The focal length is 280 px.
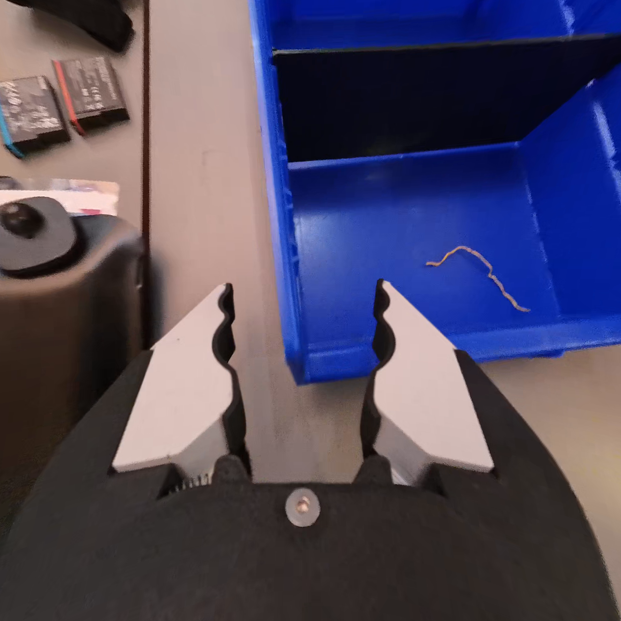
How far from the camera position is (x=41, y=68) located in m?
0.221

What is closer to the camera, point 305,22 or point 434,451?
point 434,451

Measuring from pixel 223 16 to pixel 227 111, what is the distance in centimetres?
8.7

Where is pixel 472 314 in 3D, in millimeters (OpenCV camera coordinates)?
(113, 3, 198)

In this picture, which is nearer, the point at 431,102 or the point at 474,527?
the point at 474,527

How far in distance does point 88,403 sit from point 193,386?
118 mm

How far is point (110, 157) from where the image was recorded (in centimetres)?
21.4

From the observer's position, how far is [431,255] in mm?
203

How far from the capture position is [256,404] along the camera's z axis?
0.177 meters

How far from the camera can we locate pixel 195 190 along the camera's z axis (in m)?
0.198

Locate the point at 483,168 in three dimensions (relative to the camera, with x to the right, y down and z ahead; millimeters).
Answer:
(132, -109, 218)

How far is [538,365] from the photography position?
0.652 feet

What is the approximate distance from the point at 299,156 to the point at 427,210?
10.1cm

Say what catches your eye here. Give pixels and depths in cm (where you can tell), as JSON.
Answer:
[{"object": "black divider", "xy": [405, 96], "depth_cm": 16.1}, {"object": "blue bin", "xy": [285, 230], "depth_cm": 9.8}, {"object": "thin twist tie", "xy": [490, 274]}]

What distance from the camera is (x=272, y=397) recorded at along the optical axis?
17.9cm

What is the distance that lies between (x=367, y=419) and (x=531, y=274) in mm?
205

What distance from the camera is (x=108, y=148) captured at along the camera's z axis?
0.704ft

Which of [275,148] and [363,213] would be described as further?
[363,213]
